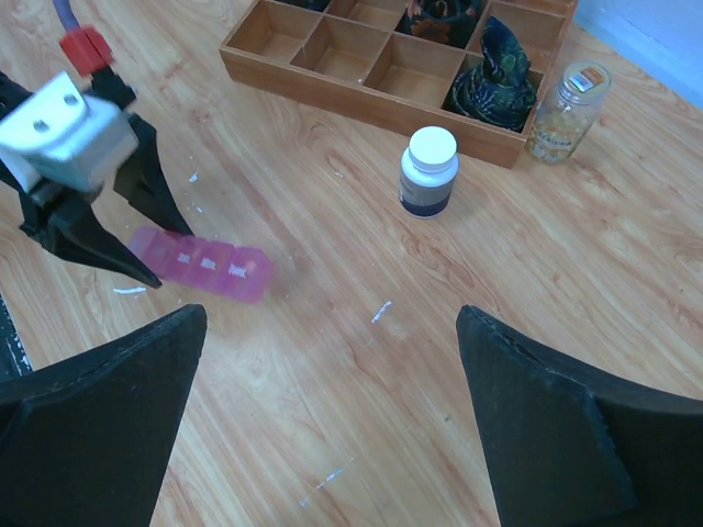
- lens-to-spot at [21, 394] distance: 2.9 inches
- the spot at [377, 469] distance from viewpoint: 13.6 inches
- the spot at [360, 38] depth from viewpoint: 19.2 inches
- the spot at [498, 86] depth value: 15.9 inches
